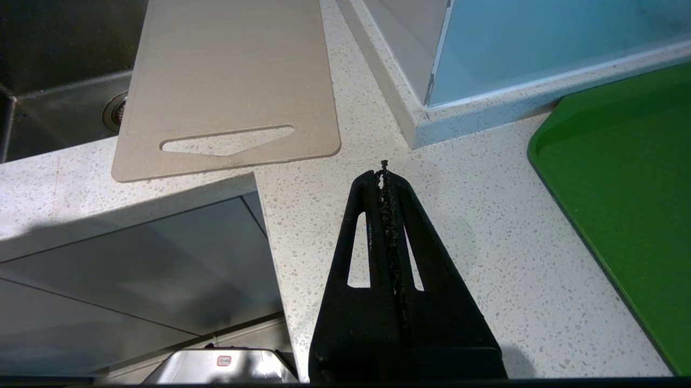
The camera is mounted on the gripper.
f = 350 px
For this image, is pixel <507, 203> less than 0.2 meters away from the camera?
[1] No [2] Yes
[1] No
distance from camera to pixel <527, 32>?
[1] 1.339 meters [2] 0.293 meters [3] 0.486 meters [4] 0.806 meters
[2] 0.293 meters
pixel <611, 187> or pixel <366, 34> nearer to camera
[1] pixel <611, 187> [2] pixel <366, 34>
[1] pixel <611, 187>
